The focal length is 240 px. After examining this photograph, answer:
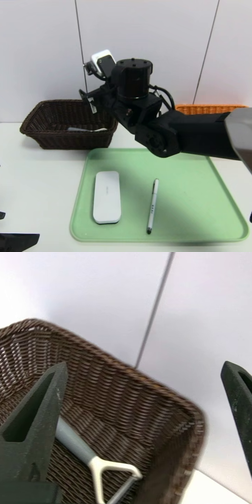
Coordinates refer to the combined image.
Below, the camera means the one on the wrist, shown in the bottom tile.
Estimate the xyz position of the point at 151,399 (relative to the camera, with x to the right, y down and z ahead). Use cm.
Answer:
(3.3, 2.8, 30.4)

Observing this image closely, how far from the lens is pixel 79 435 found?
0.331 m

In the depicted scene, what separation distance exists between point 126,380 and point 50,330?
0.135m

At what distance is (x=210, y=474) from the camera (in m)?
0.343

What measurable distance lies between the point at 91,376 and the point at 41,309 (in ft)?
0.434

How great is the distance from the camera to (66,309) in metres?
0.333

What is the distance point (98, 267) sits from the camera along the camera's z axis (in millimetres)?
272

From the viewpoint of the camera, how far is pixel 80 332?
341 millimetres

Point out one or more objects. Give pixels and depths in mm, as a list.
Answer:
- grey-handled peeler (92, 458): 289 mm

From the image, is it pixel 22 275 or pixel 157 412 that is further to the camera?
pixel 22 275

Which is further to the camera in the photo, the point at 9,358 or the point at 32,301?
the point at 32,301

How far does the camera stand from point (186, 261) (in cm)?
22.0

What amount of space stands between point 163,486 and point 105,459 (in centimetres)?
10.8

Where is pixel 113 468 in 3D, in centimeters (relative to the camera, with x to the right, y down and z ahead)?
(-1.6, 11.3, 29.5)

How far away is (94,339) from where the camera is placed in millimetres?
333

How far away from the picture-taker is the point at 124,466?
11.79 inches

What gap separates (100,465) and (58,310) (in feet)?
0.725

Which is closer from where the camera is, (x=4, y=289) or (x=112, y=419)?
(x=112, y=419)
